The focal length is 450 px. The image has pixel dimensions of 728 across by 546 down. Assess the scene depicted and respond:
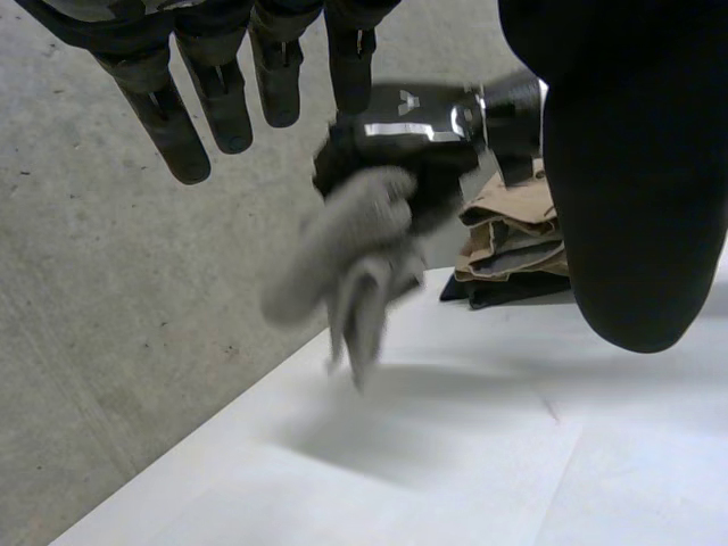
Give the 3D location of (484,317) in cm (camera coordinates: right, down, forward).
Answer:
(17.2, 5.9, 64.7)

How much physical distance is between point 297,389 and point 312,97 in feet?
1.96

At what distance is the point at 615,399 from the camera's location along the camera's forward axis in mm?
395

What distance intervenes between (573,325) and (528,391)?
0.13 meters

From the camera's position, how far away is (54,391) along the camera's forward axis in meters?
0.57

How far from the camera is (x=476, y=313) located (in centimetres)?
67.4

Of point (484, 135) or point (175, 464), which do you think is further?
point (175, 464)

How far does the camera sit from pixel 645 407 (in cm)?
37.4

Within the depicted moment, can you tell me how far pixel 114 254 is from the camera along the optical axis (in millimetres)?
632

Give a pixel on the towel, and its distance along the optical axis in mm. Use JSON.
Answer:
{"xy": [354, 243], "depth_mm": 319}

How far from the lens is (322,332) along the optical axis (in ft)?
2.87

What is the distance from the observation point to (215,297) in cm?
73.6

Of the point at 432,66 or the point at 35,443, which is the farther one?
the point at 432,66

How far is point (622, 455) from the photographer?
33.9cm

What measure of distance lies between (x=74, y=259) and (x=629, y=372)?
67.6 centimetres

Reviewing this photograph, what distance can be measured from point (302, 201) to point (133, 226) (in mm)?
321

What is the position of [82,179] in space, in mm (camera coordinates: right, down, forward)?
(-391, -135, 612)

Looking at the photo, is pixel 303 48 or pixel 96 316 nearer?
pixel 96 316
